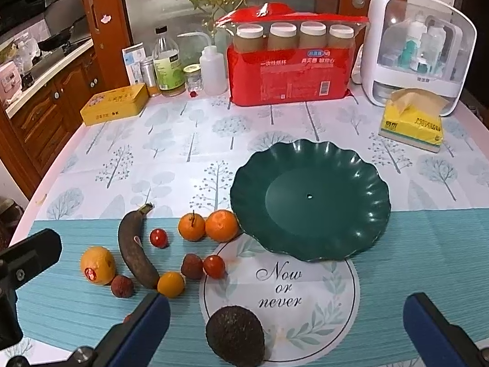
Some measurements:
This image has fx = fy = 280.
(1) After setting the jaws for the green dish at (312, 202) and then reaching for the avocado at (235, 336), is the jaw gap too narrow or too wide?
Solution: too wide
(2) Seen from the camera, is the motion left or right when the hand shifts sideways from where the long dark brown fruit at (139, 264) is to where the avocado at (235, 336) is?
Solution: right
(3) If you stood beside the camera facing the same way as the lens, which side is the long dark brown fruit at (139, 264) on, left or right?
Solution: left
(4) If the photo is rotated 90 degrees clockwise, which ends up farther right: the red plastic pack at (294, 73) or the avocado at (235, 336)?
Solution: the red plastic pack
(5) When resizing the outline of the green dish at (312, 202) to match the avocado at (235, 336), would a scale factor below 1 be an error?
Solution: no
